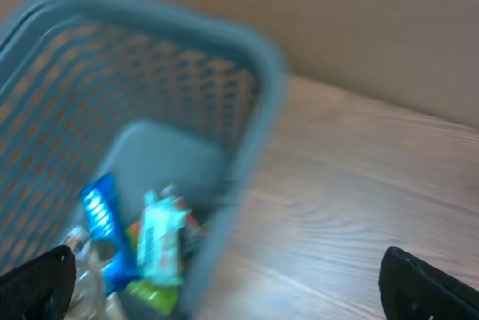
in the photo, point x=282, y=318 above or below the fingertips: below
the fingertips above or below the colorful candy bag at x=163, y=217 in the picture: below
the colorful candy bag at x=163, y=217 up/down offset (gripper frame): down 18.9cm
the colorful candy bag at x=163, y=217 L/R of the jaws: left
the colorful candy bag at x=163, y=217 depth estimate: 42.4cm
